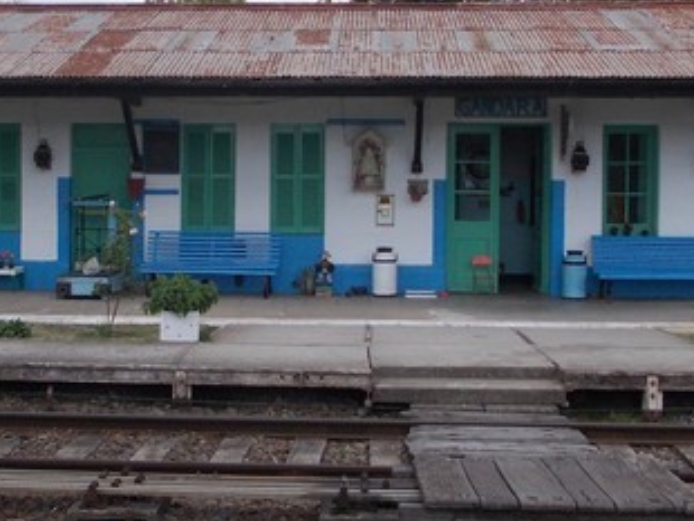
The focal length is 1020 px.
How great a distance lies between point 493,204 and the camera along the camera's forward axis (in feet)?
49.0

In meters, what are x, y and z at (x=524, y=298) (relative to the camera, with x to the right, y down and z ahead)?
(2.44, 0.52, 14.39)

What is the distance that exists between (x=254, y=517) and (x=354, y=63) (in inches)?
357

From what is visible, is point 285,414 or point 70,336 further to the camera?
point 70,336

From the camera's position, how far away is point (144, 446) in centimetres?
759

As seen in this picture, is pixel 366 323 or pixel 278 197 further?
pixel 278 197

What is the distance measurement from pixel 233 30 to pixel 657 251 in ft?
23.5

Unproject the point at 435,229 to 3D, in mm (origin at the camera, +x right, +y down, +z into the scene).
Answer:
(1247, -455, 14781)

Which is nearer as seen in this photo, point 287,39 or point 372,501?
point 372,501

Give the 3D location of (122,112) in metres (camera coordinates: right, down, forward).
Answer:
(-3.30, -2.17, 14.69)

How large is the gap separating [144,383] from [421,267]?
6390 mm

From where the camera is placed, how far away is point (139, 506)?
5936mm

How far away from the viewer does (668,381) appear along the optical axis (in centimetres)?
910

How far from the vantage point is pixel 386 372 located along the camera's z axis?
9.07 metres

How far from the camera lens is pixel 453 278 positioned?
14.9 meters

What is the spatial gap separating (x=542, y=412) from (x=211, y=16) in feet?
35.2

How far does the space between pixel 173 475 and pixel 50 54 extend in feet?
31.4

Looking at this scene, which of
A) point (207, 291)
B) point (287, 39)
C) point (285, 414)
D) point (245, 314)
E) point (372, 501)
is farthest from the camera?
point (287, 39)

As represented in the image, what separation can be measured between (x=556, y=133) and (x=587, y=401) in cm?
618

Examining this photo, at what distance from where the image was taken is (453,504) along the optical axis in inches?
213

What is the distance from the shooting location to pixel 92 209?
14705mm

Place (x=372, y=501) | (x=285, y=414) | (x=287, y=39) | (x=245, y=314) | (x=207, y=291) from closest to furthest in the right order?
(x=372, y=501)
(x=285, y=414)
(x=207, y=291)
(x=245, y=314)
(x=287, y=39)

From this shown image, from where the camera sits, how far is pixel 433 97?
552 inches
